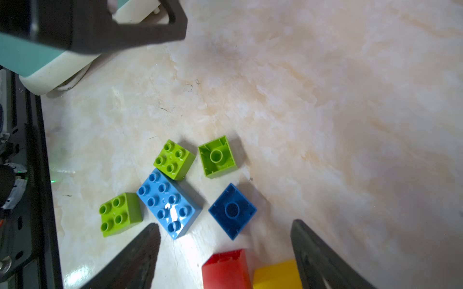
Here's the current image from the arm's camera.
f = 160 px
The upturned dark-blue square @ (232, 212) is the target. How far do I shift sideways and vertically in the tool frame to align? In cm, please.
right 0.6 cm / down 3.3 cm

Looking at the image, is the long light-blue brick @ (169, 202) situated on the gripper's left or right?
left

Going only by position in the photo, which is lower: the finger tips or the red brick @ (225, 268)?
the red brick @ (225, 268)

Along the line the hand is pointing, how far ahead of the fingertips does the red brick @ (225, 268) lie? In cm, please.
0.7 cm

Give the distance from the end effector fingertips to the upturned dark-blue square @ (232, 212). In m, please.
0.053 m

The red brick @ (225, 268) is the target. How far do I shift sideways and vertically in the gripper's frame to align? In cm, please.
left 0.1 cm / down 5.0 cm

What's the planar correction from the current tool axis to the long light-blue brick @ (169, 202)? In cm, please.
left 5.5 cm / down 3.4 cm

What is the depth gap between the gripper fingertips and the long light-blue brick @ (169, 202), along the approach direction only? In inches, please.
2.0 in

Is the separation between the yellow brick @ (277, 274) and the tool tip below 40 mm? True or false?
false

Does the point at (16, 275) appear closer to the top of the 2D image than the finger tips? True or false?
false

